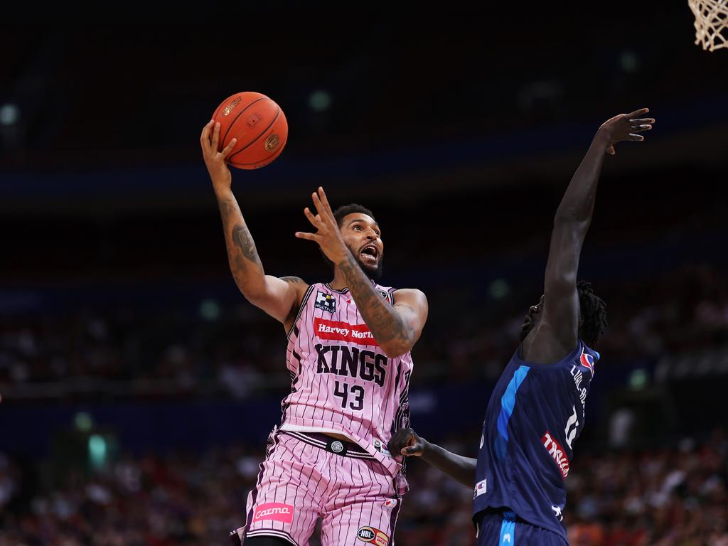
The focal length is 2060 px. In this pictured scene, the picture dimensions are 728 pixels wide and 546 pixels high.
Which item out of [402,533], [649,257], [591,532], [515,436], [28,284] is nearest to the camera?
[515,436]

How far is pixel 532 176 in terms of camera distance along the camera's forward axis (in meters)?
54.2

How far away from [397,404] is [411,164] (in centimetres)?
3960

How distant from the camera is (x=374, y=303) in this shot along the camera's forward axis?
10.3 meters

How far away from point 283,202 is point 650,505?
33.6 meters

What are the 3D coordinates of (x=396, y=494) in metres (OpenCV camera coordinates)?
(0.17, 1.19, 11.11)

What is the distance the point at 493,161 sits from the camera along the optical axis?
50.6 metres

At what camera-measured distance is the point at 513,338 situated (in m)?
41.3

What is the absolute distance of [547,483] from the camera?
32.2 feet

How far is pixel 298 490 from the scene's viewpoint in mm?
10562

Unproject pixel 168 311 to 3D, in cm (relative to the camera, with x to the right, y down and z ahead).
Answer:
(-511, 101, 5375)

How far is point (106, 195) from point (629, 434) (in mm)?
21246

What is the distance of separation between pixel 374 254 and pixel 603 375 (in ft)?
92.3

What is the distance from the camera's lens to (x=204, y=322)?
51.4m

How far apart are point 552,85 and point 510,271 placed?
15.5 feet

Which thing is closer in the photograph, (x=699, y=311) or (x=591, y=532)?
(x=591, y=532)

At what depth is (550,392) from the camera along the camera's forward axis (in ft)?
32.3

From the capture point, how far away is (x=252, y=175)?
52531 millimetres

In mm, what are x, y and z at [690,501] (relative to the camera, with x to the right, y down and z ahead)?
(3967, 2775, 25031)

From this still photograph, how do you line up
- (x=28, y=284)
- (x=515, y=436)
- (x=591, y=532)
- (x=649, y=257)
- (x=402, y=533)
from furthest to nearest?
(x=28, y=284) → (x=649, y=257) → (x=402, y=533) → (x=591, y=532) → (x=515, y=436)

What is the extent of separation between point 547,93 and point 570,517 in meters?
22.3

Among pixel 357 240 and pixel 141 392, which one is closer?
pixel 357 240

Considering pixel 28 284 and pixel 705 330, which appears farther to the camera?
pixel 28 284
